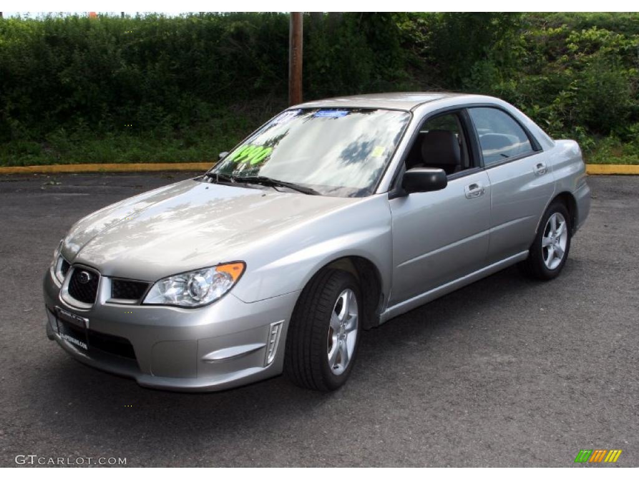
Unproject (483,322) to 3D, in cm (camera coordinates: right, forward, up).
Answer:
(119, 544, -60)

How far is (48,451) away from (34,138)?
43.1 feet

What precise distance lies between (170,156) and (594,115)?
821 cm

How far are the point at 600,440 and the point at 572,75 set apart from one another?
1337 cm

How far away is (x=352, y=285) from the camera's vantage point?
14.1ft

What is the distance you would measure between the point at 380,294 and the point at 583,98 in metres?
11.7

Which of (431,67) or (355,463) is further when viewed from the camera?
(431,67)

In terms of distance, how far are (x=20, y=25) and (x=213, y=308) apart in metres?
16.1

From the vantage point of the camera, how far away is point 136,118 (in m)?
16.0

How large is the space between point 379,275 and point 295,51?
9577 millimetres

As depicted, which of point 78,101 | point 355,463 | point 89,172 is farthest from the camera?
point 78,101

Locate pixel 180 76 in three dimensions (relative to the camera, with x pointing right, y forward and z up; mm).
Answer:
(-3041, 16422, 3574)

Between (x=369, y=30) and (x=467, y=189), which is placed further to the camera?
(x=369, y=30)

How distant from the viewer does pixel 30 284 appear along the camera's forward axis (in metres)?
6.36

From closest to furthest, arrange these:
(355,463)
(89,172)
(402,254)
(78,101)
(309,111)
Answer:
1. (355,463)
2. (402,254)
3. (309,111)
4. (89,172)
5. (78,101)

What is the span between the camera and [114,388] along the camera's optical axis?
4367 millimetres

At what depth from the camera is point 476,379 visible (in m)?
4.43

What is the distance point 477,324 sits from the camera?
539cm

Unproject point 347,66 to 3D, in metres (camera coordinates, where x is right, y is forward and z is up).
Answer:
(0.59, 15.61, 3.61)

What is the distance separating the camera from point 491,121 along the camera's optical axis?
5785 millimetres

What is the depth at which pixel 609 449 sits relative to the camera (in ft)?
11.8

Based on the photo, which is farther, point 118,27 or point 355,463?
point 118,27

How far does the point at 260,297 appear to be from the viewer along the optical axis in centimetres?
375
